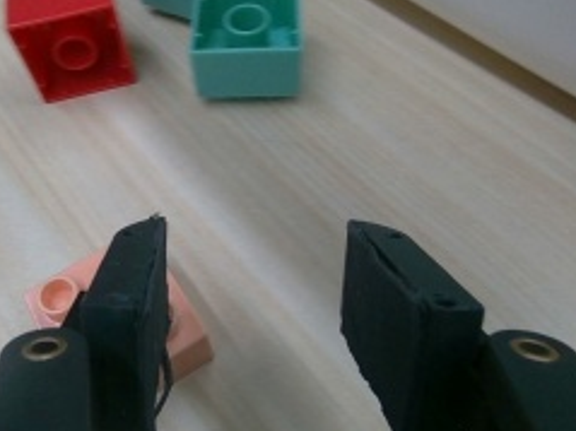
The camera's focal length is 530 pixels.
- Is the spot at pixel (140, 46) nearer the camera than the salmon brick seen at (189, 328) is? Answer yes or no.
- no
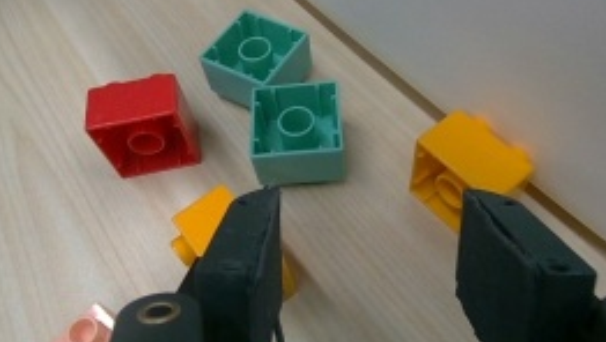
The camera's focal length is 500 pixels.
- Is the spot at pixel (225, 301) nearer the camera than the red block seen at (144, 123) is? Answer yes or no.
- yes
